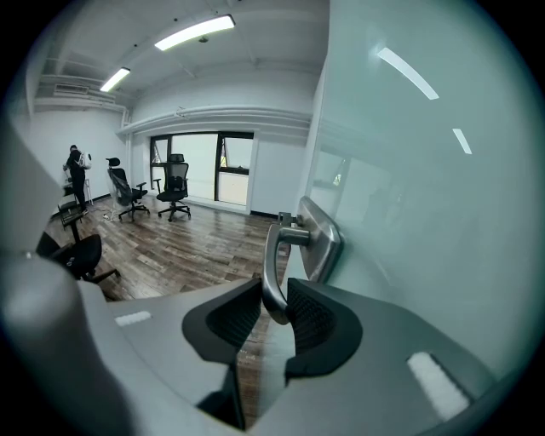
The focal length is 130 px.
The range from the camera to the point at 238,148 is 8.0 feet.
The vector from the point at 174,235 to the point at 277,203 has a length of 6.2 feet.
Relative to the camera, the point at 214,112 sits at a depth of 5.8 feet.
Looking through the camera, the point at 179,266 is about 3.8 feet away.
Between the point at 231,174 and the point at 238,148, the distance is 1.9 feet.
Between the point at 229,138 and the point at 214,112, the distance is 2.1 feet.
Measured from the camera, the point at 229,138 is 7.8 feet away.
